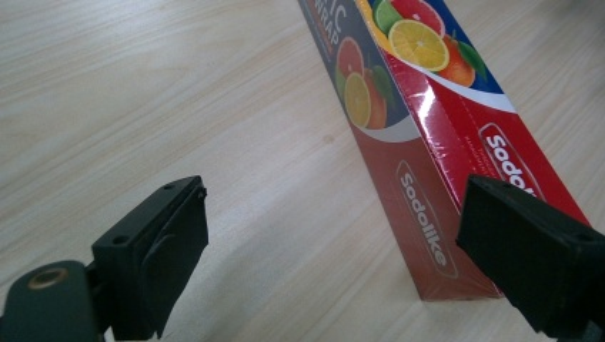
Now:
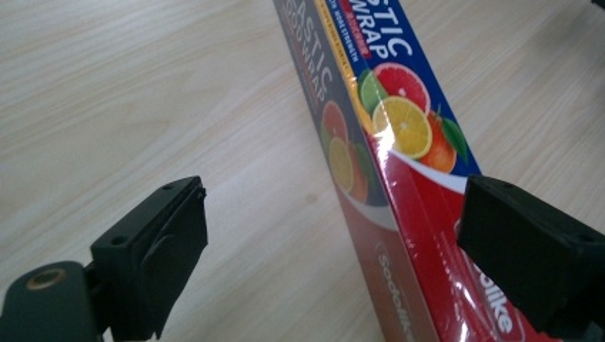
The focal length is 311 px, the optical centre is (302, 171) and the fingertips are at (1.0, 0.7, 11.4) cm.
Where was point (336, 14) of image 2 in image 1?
out of view
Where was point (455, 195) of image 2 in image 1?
[476, 105]
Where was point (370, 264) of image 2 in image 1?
[391, 193]
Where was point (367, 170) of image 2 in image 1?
[385, 89]
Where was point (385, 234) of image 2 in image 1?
[407, 148]
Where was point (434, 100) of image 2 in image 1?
[448, 26]
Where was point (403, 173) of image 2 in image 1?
[422, 83]
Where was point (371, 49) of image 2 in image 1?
out of view
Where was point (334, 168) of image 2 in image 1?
[350, 108]
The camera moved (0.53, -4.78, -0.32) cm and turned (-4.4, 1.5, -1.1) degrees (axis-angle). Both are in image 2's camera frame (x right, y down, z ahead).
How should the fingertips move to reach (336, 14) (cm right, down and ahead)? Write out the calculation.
Same point in image 1: out of view, so can't triangulate
Depth ≈ 15.8 cm
Right of the camera = (x − centre x) × depth ÷ focal length = (336 − 302) × 15.8 ÷ 311 = 1.7 cm
Down from the camera = (y − centre y) × depth ÷ focal length = (14 − 171) × 15.8 ÷ 311 = -8.0 cm
Offset = (right, down, depth) − fingertips = (1.7, -8.0, 15.8) − (1.0, 0.7, 11.4) = (0.7, -8.7, 4.4) cm
If I closed now, would that point be between the fingertips? no
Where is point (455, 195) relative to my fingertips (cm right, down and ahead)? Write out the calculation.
Same point in image 1: (476, 105)
Lens distortion: small
Without the rotation = (476, 105) rotated by (4.4, -1.5, 1.1) degrees = (470, 84)
Shift in y = 84 − 195 = -111 px
Pixels from centre = 84 − 171 = -87 px
Depth = (focal length × move down − pixels from centre × move ahead) ÷ shift = (311 × (-4.78) − (-87) × (-0.32)) ÷ (-111) = (-1486.58 − 27.84) ÷ (-111) = -1514.42 ÷ (-111) = 13.6 cm
Right of the camera = (x − centre x) × depth ÷ focal length = (455 − 302) × 13.6 ÷ 311 = 6.7 cm
Down from the camera = (y − centre y) × depth ÷ focal length = (195 − 171) × 13.6 ÷ 311 = 1.0 cm
Offset = (right, down, depth) − fingertips = (6.7, 1.0, 13.6) − (1.0, 0.7, 11.4) = (5.7, 0.3, 2.2) cm
If I closed now, would that point be between the fingertips? no
